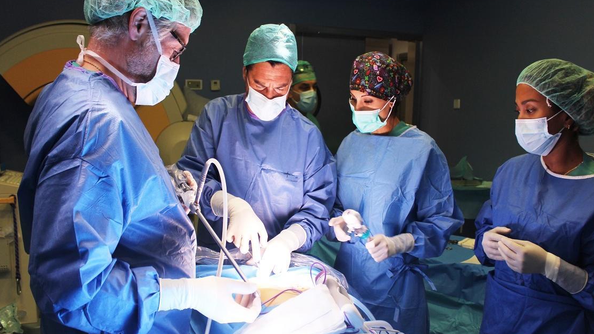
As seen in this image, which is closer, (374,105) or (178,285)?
(178,285)

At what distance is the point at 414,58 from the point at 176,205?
516 centimetres

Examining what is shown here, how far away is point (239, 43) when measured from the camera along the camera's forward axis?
4.71m

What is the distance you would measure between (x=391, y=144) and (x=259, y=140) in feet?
1.76

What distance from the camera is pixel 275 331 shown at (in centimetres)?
106

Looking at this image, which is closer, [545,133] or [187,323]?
[187,323]

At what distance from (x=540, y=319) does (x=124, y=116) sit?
4.65 ft

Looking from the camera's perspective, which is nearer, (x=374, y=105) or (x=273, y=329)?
(x=273, y=329)

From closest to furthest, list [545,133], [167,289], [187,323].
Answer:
1. [167,289]
2. [187,323]
3. [545,133]

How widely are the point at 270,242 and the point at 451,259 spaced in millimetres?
1620

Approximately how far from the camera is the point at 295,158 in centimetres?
178

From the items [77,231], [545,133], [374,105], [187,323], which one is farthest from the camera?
[374,105]

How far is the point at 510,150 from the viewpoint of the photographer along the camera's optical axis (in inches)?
178

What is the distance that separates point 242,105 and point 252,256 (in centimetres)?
62

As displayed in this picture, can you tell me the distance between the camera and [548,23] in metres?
4.15

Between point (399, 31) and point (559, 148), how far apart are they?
167 inches

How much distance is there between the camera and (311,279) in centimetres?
146

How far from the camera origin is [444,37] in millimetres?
5361

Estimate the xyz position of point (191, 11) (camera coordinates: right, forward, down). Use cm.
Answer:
(-27, 115, -40)

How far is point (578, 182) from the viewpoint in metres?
1.50

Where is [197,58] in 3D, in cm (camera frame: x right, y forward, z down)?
(-101, 458, -110)

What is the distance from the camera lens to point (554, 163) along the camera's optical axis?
159 cm

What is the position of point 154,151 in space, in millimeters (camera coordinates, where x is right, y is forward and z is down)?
(-327, 1033, -35)
